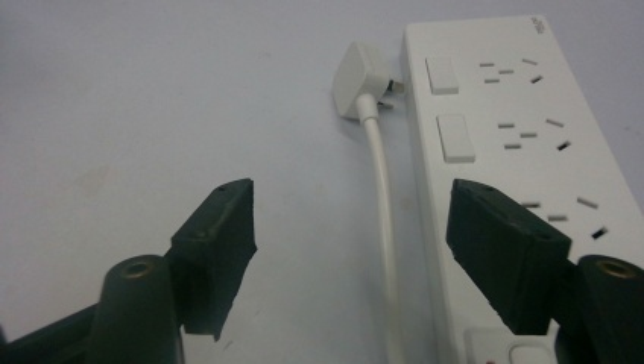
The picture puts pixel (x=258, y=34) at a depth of 262 millimetres.
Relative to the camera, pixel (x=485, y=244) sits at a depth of 82 millimetres.
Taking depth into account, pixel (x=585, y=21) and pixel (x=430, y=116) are 164 millimetres apart.
